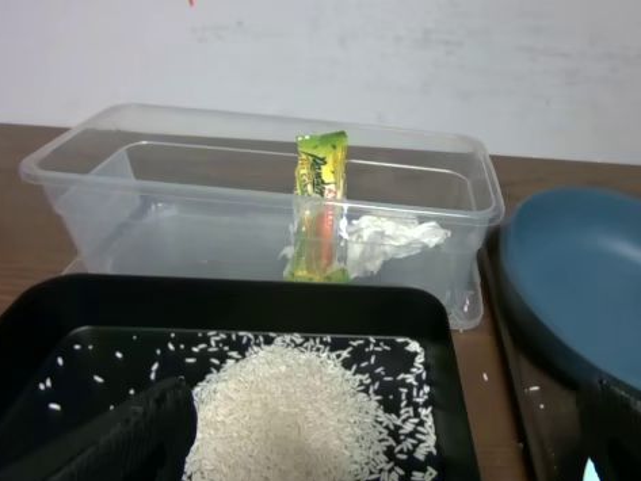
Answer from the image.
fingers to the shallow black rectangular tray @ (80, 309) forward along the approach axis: 177 mm
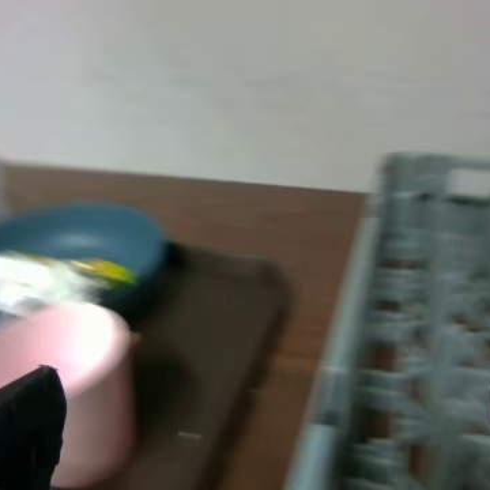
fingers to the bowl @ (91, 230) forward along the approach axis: 352 mm
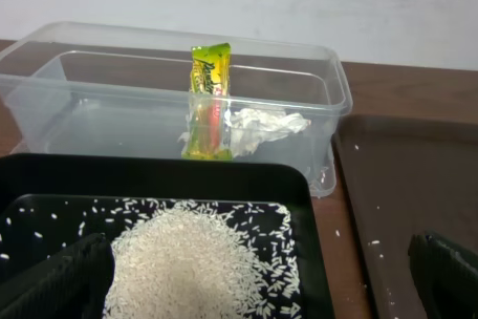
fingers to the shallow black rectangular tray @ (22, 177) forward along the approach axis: 176 mm
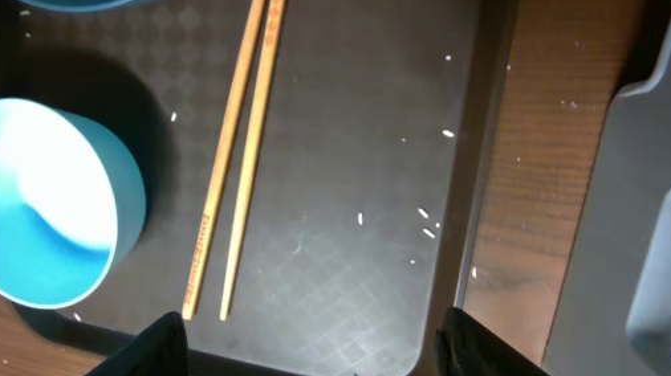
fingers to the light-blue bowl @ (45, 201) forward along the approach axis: 185 mm
